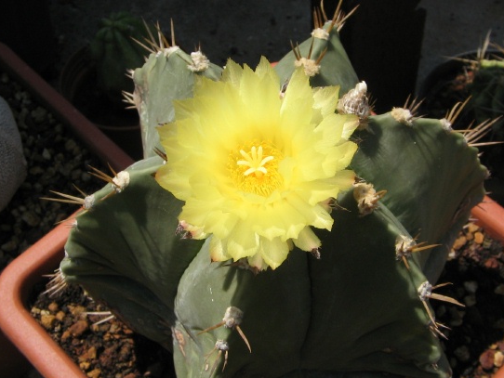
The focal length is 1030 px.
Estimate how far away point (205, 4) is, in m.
0.776
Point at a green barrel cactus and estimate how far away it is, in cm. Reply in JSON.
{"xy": [118, 53], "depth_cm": 59.5}
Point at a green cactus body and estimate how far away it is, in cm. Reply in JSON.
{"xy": [299, 299], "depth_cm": 34.5}
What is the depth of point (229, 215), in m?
0.297
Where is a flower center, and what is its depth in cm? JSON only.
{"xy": [256, 167], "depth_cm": 31.1}
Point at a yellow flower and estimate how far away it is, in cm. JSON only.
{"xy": [257, 163], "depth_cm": 31.2}
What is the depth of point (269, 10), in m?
0.774
